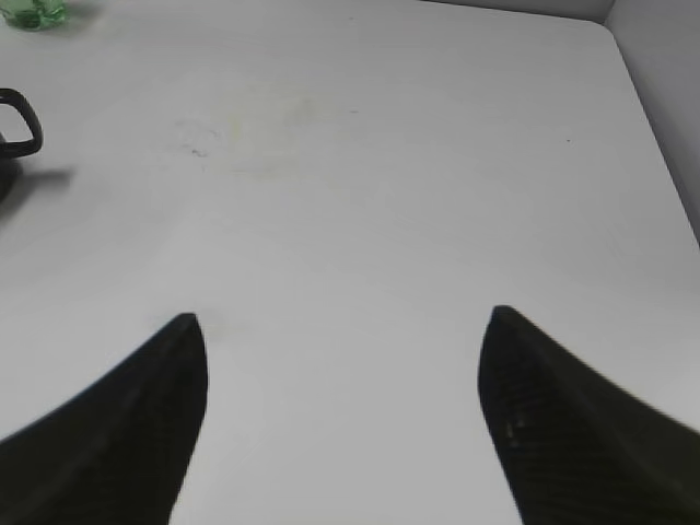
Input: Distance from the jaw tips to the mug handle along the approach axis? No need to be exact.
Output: 0.28 meters
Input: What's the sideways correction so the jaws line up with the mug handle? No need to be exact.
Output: Left by 0.23 meters
